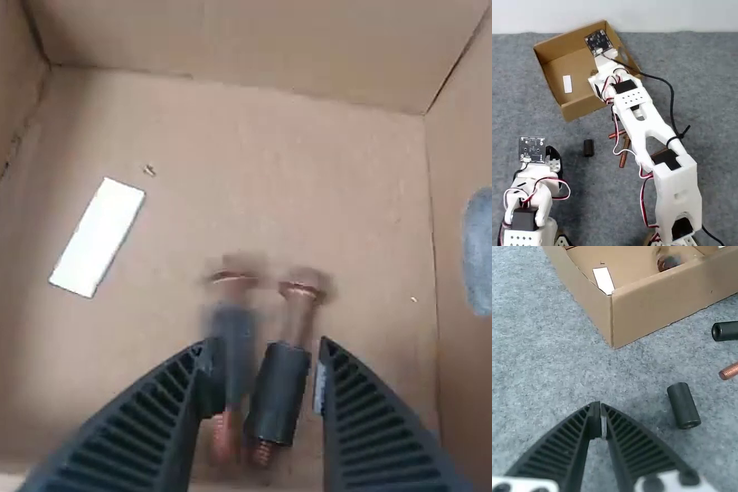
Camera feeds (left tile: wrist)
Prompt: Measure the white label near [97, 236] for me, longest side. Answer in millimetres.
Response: Maybe 52 millimetres.

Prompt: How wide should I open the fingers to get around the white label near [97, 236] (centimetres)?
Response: That'd be about 2.1 centimetres.

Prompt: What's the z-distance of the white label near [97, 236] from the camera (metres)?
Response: Roughly 0.207 metres.

